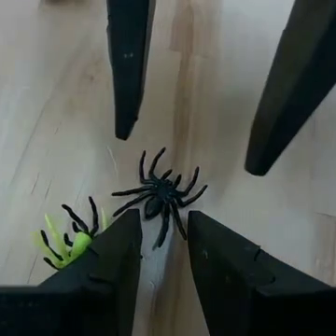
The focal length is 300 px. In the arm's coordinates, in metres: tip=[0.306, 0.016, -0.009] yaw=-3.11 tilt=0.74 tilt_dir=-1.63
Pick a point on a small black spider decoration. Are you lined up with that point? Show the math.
Small black spider decoration: pixel (161, 194)
Going straight down, the gripper lands at: (164, 224)
Error right in the picture ~ -0.001 m
Error up in the picture ~ 0.011 m
Picture right, in the arm's axes = (cos(yaw), sin(yaw)) = (cos(-3.11), sin(-3.11)) = (-1.000, -0.032)
Picture up, in the arm's axes = (-sin(yaw), cos(yaw)) = (0.032, -1.000)
Move = error right * picture right + error up * picture up = -0.001 * (-1.000, -0.032) + 0.011 * (0.032, -1.000) = (0.001, -0.011) m
Goal = tip + move = (0.306, 0.016) + (0.001, -0.011) = (0.307, 0.005) m
Distance to move = sqrt(0.001**2 + (-0.011)**2) = 0.011 m
Lined up (within 0.02 m)? 0.011 < 0.02, so yes
